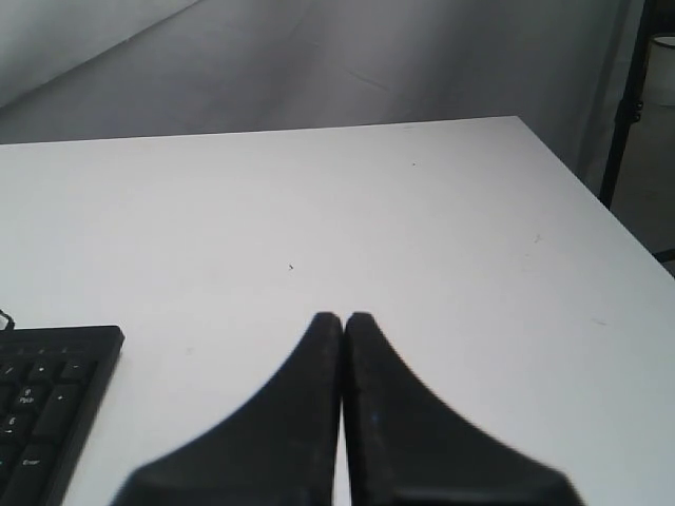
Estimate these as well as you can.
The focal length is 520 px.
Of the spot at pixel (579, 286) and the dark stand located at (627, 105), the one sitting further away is the dark stand located at (627, 105).
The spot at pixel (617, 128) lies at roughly 32.0 in from the camera.
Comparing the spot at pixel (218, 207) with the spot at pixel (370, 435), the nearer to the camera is the spot at pixel (370, 435).
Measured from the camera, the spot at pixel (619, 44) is 30.3 in away.
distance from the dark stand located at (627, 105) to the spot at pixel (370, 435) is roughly 34.3 in
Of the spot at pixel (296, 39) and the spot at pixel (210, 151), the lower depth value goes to the spot at pixel (210, 151).
